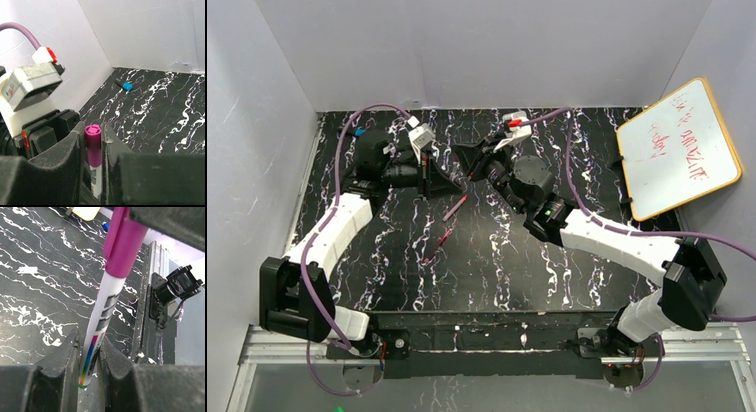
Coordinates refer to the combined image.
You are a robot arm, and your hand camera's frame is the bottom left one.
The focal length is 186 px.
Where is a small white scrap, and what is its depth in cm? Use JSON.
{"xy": [27, 270], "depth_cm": 41.6}
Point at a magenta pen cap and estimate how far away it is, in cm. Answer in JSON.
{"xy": [123, 245], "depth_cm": 6.5}
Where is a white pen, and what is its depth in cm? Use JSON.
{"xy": [105, 309], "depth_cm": 8.6}
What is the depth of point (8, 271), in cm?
39.6
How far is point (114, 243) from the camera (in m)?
0.066
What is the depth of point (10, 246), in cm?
42.6
